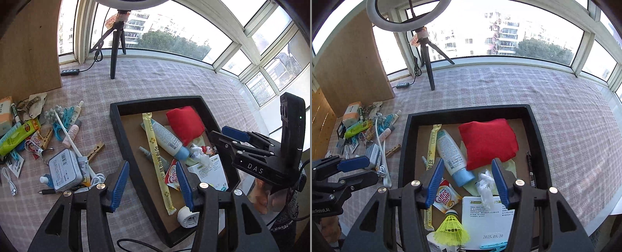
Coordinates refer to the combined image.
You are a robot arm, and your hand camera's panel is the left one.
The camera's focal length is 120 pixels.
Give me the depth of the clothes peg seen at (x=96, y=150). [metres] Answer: 0.228 metres
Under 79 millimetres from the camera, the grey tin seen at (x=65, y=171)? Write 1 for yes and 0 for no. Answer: 0
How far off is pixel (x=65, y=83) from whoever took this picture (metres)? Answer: 0.270 metres
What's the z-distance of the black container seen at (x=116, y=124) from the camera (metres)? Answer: 0.236 metres
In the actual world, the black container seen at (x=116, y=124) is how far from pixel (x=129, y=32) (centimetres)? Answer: 39.2 centimetres
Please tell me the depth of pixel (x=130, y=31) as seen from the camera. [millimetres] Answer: 340 millimetres
